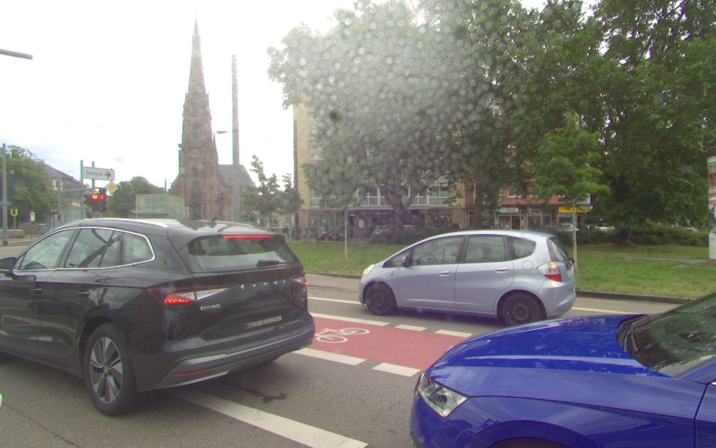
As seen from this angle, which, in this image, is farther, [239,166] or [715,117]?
[239,166]

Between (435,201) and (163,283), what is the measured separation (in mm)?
48808

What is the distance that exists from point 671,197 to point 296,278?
79.6ft

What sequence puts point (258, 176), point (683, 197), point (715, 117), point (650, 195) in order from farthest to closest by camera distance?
point (258, 176) → point (650, 195) → point (683, 197) → point (715, 117)

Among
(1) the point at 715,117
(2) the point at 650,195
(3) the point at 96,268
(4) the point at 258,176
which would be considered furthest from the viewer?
(4) the point at 258,176

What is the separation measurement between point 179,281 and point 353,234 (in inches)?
1933

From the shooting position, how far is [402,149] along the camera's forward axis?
3064 cm

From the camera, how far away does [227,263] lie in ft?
12.3

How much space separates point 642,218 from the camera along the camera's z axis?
23.1 metres

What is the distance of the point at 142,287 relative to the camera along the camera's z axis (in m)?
3.52

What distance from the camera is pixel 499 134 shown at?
25.1 meters

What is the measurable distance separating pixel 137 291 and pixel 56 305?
1233 millimetres

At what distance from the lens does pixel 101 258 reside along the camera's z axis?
159 inches

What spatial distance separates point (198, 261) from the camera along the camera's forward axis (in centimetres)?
356

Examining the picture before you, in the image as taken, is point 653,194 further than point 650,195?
No

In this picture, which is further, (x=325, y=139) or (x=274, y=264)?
(x=325, y=139)

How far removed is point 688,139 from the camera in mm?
21790

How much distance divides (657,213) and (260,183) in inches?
940

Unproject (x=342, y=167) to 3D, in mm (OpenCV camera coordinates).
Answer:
(-648, -2378, 19054)

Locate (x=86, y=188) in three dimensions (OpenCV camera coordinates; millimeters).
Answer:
(-29592, -3731, 49215)

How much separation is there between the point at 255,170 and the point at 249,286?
1035 inches

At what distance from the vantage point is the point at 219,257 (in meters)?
3.86

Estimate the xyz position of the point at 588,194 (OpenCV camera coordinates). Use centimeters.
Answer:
(680, -85, 1237)
